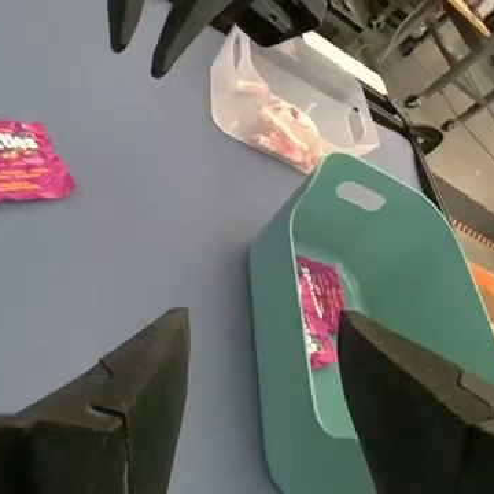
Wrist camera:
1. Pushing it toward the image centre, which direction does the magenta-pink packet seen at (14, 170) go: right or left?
right
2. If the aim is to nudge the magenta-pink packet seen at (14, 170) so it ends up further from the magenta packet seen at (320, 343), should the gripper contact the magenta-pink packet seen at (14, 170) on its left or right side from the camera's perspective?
right
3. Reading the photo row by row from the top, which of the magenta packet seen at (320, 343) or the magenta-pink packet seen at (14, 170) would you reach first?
the magenta-pink packet
